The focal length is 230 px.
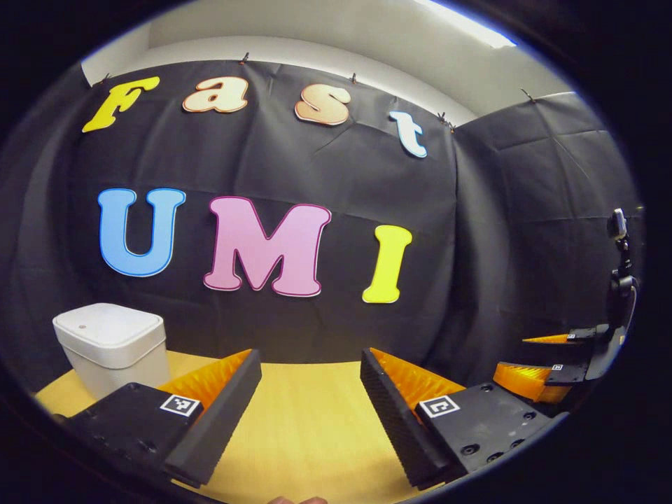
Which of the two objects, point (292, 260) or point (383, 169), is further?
point (383, 169)

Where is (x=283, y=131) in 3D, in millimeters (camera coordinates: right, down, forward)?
(-160, -458, 631)

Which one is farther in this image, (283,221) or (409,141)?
(409,141)

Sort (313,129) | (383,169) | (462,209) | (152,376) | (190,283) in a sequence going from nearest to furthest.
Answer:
(152,376) → (190,283) → (313,129) → (383,169) → (462,209)

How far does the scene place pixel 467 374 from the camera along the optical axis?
26.47 inches

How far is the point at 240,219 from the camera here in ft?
1.984

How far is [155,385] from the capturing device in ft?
0.887

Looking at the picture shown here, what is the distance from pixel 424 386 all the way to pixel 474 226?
87.4cm

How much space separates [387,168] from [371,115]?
0.270 metres

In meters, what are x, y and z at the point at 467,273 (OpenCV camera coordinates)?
(0.521, 0.090, 0.775)

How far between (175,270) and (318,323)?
0.509m

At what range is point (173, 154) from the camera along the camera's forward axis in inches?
20.19

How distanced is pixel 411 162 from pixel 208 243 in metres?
0.792

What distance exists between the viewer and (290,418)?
421 millimetres

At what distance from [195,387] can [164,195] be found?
691mm

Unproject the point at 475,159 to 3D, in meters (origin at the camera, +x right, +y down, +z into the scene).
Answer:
(0.652, -0.474, 0.801)

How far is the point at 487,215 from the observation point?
2.440ft

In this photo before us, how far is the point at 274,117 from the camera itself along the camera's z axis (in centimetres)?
61.6

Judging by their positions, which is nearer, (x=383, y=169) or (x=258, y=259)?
(x=258, y=259)

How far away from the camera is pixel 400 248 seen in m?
0.764

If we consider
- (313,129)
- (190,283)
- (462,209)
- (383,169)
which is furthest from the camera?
(462,209)

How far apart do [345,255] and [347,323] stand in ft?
0.903

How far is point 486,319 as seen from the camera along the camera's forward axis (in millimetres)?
667
